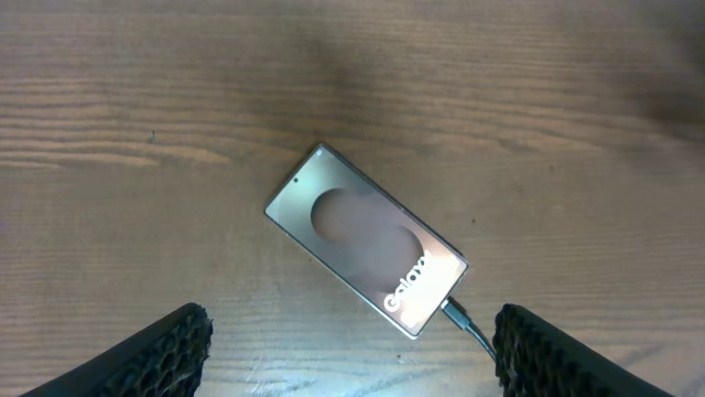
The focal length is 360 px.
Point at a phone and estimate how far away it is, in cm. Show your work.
Location: (372, 243)
Opposite edges: (289, 176), (442, 301)
Span in the image = √((442 − 289)² + (301 − 176)²) = 198 px
True span ≈ 16.1 cm
Distance = focal length × true span ÷ span in the image = 360 × 16.1 ÷ 198 = 29.3 cm
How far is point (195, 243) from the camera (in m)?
0.290
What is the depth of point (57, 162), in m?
0.291
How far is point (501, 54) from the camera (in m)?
0.345
